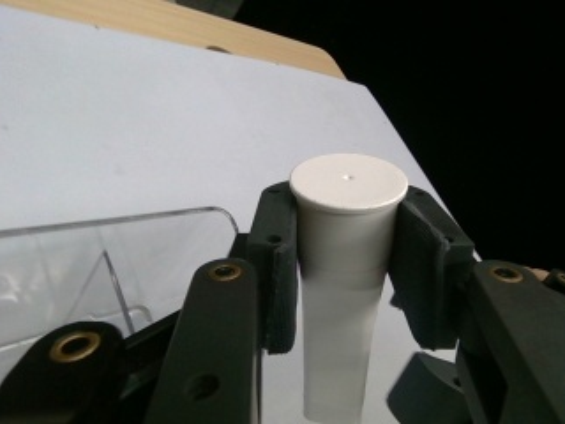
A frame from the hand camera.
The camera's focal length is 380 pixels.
depth at the white tube near column 346, row 265 (inches)	4
camera range to the surface at column 225, row 115 (inches)	14
proximity winner the surface at column 398, row 338 vs the surface at column 138, row 363	surface at column 138, row 363
the surface at column 394, row 219 distance from viewpoint (inches)	4
camera range to the surface at column 184, row 94 (inches)	13
further back: the surface at column 495, row 329 or the surface at column 57, row 115	surface at column 57, row 115
